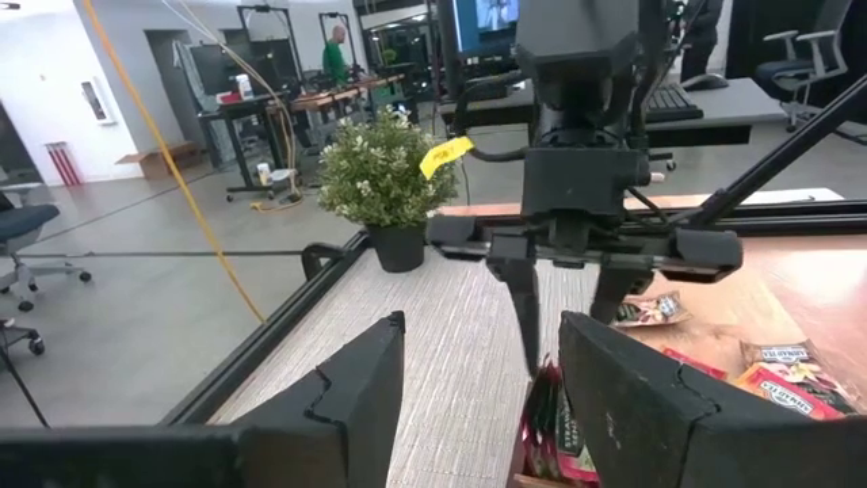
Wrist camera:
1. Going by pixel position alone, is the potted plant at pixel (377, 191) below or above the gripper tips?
The potted plant at pixel (377, 191) appears above the gripper tips in the image.
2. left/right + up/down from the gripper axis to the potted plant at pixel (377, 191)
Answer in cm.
It's 8.5 centimeters left and 6.3 centimeters down in the gripper's frame.
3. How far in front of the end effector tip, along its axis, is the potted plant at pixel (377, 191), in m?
Roughly 0.430 meters.
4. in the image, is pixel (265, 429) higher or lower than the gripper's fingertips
Pixel (265, 429) is lower in the image.
